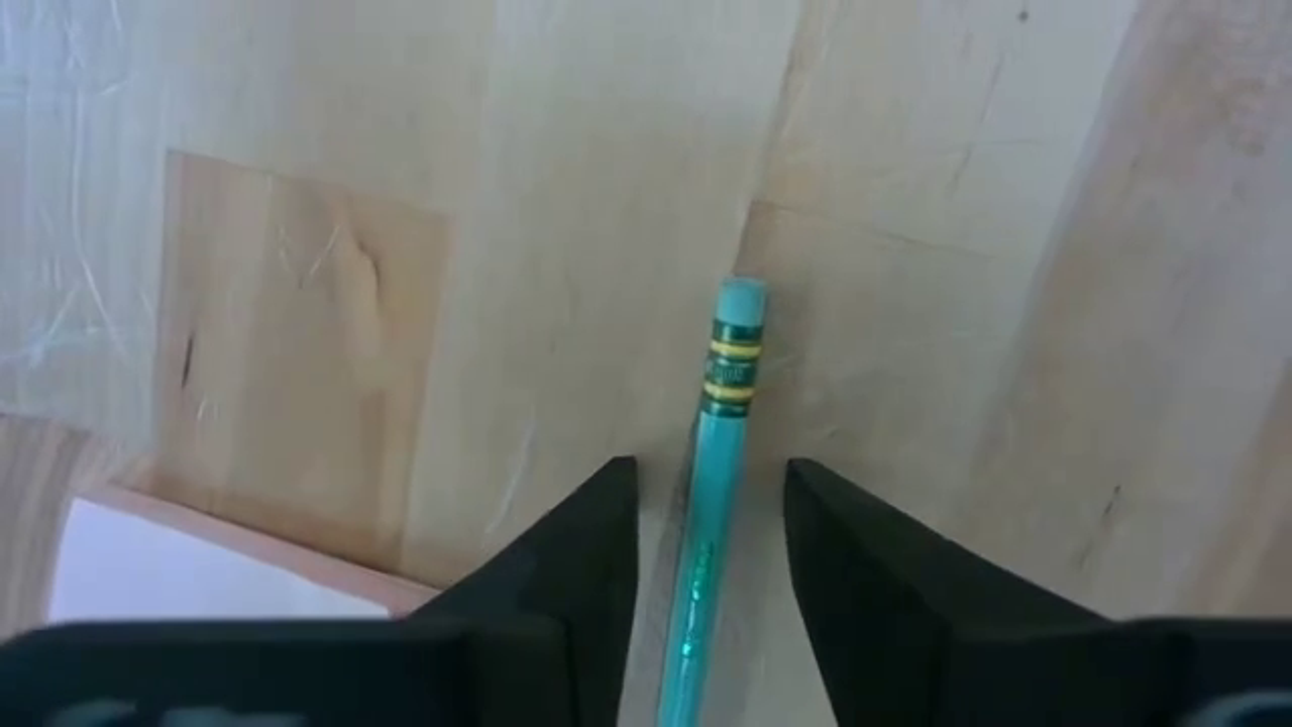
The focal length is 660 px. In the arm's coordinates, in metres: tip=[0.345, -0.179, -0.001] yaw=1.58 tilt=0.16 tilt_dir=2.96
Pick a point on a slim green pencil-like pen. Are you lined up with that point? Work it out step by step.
Slim green pencil-like pen: pixel (709, 528)
Spot straight below the gripper: (712, 484)
Gap right in the picture ≈ 0.000 m
Gap up in the picture ≈ -0.008 m
Picture right, in the arm's axes = (cos(yaw), sin(yaw)) = (cos(1.58), sin(1.58)) = (-0.009, 1.000)
Picture up, in the arm's axes = (-sin(yaw), cos(yaw)) = (-1.000, -0.009)
Move = gap right × picture right + gap up × picture up = 0.000 × (-0.009, 1.000) + (-0.008) × (-1.000, -0.009) = (0.008, 0.000) m
Goal = tip + move = (0.345, -0.179) + (0.008, 0.000) = (0.353, -0.179) m
Length of the move = √(0.008² + 0.000²) = 0.008 m
Lined up (within 0.02 m)? 0.008 < 0.02, so yes
